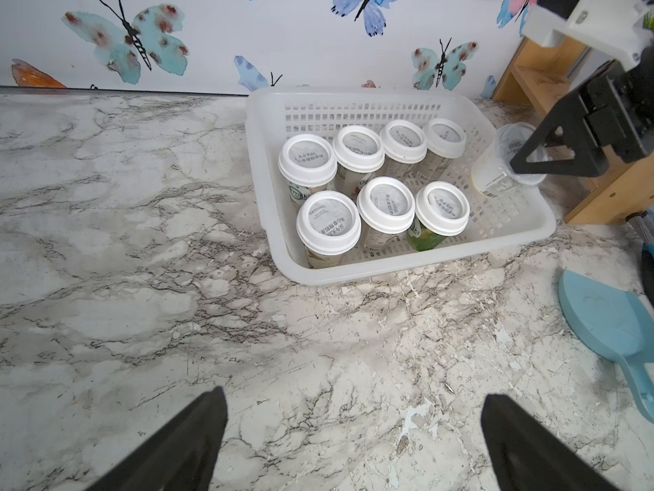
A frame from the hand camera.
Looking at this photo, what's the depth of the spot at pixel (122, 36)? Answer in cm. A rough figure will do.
44 centimetres
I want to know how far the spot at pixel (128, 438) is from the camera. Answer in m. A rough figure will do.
0.26 metres
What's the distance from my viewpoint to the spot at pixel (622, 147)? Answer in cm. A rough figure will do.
18 centimetres
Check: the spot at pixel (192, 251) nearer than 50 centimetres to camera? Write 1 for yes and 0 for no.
1
